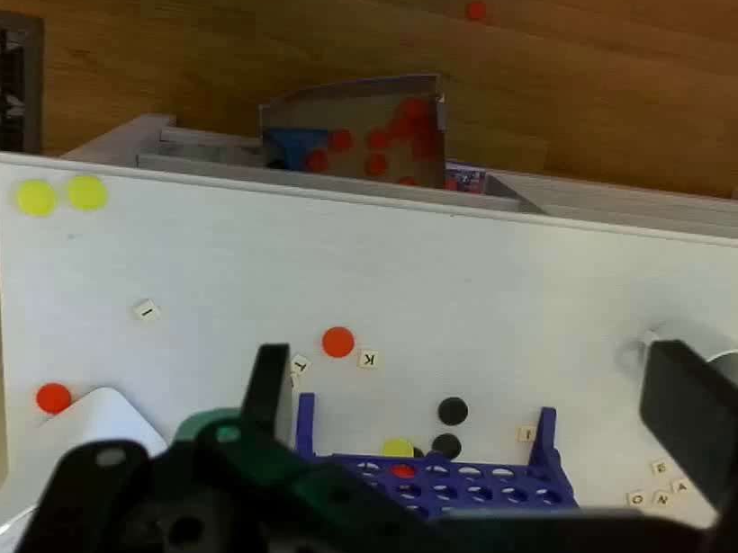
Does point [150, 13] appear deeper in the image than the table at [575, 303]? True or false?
true
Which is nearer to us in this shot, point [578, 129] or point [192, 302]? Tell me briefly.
Point [192, 302], I think.
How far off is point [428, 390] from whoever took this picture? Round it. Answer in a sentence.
It's roughly 69 centimeters from the lens.
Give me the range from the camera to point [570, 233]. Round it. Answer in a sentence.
I'd say 65 centimeters.
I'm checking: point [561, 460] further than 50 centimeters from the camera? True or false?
true
